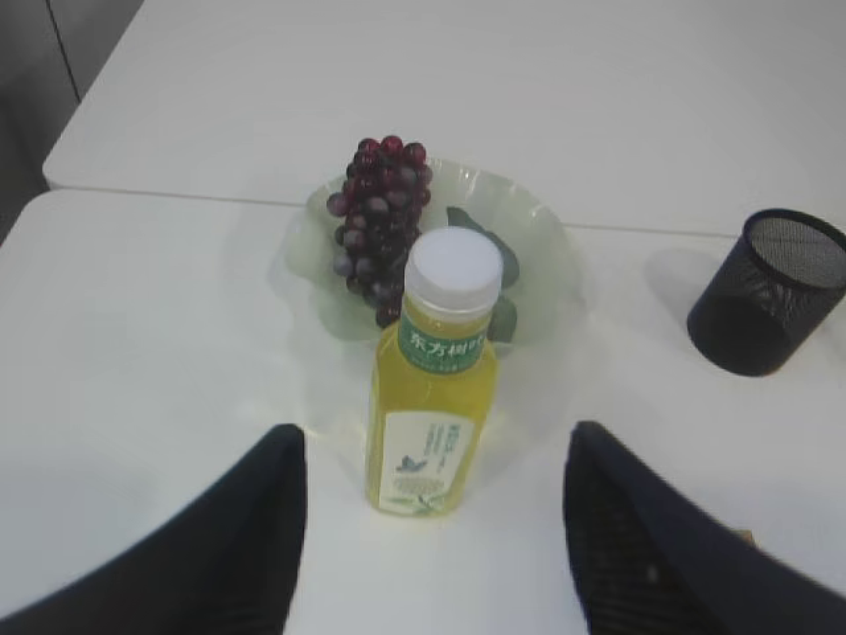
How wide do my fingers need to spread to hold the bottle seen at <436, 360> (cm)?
5.6cm
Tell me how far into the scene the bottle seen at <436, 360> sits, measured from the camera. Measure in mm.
279mm
